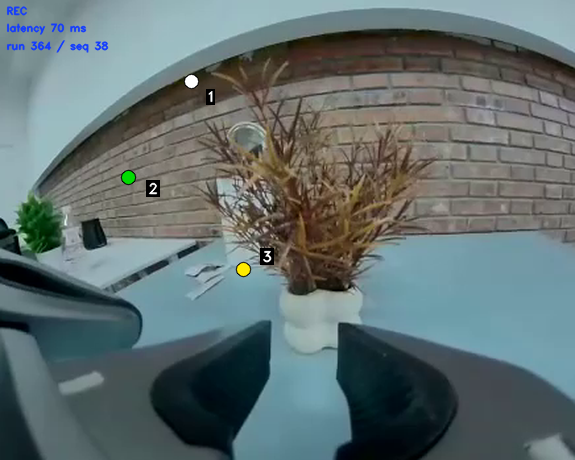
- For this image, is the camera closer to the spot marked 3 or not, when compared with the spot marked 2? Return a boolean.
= true
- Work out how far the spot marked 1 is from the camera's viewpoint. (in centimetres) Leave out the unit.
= 66.0
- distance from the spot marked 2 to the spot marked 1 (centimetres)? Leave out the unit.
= 59.5
